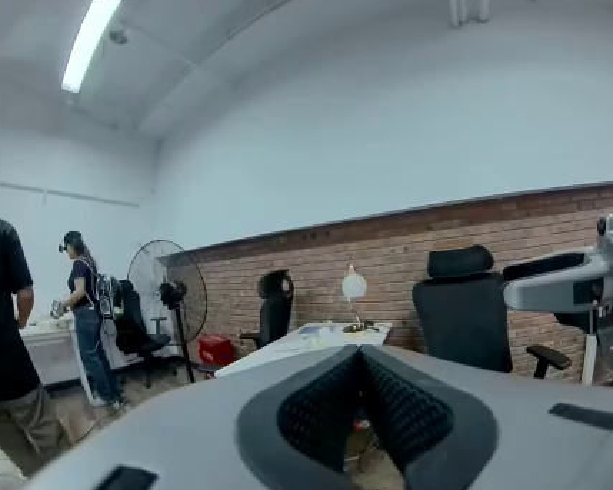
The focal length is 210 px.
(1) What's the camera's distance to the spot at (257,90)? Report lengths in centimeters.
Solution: Estimated at 181.4 cm.
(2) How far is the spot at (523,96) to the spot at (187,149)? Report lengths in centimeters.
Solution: 318.0 cm or so.
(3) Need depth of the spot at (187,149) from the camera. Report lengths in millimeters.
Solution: Close to 2424 mm.
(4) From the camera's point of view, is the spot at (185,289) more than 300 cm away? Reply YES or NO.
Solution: NO.
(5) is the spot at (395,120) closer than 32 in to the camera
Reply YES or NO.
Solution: NO.
